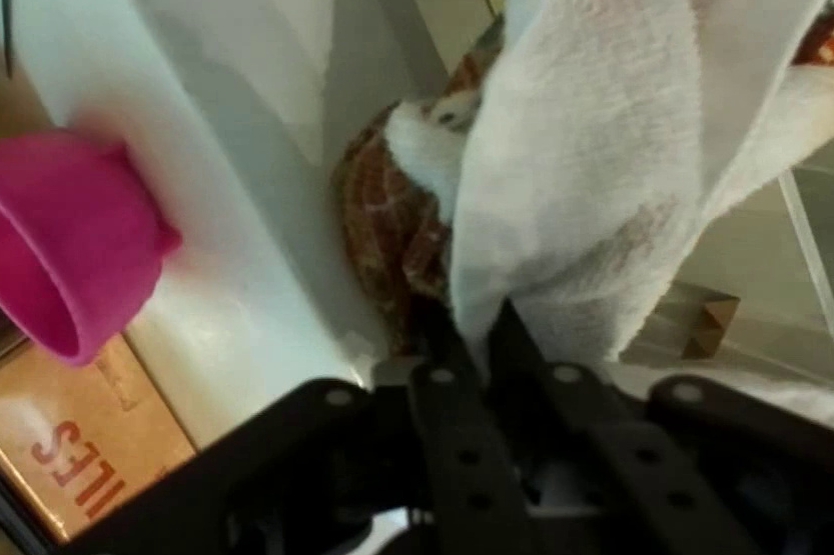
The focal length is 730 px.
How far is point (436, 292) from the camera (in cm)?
15.3
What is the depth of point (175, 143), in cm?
15.8
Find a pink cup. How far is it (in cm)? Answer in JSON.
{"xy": [59, 231], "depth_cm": 15.5}
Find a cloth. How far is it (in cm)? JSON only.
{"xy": [590, 142], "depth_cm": 13.4}
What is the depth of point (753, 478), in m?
0.109
